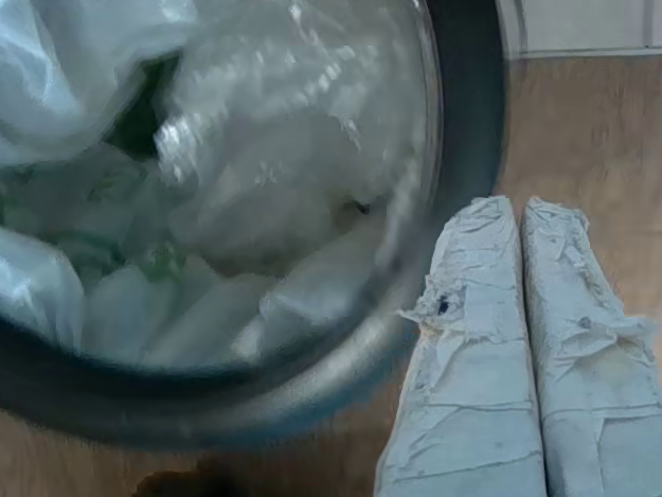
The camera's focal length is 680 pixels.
Operator: Is the spot at (236,467) at a shallower depth than the spot at (650,161)?
Robot: no
Operator: Please tell me the depth of the spot at (283,320) as seen from the camera. Report lengths in inches. Number only.
Robot: 8.7
Operator: how much deeper in the frame is the spot at (638,157) than the spot at (55,14)
Report lengths in inches. Number only.
Robot: 9.2
Operator: 4 in: is the spot at (58,17) farther than that from the camera?
Robot: yes
Operator: i need the depth for the spot at (232,371)
Report lengths in inches. Number only.
Robot: 8.7
